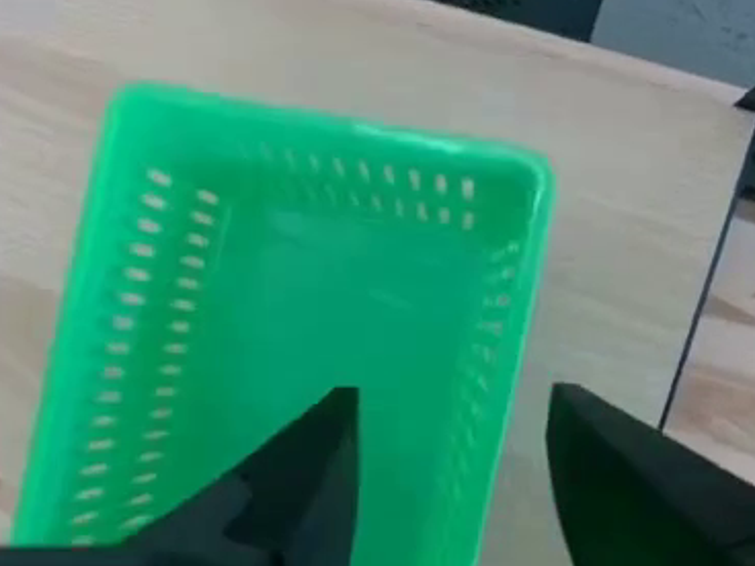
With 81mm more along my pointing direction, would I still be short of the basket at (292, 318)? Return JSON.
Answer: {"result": true}
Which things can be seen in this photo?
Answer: A green plastic basket, a light wood-grain surface, the dark jaws of a gripper, and some partly visible dark and grey items at the upper right can be seen.
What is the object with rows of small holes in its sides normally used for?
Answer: It is normally used for holding, organising or carrying small items.
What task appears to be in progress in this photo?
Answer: The gripper appears to be positioned over an empty container with its jaws open, but the exact task cannot be determined from this photo alone.
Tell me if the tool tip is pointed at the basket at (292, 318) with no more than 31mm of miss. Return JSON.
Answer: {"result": false}
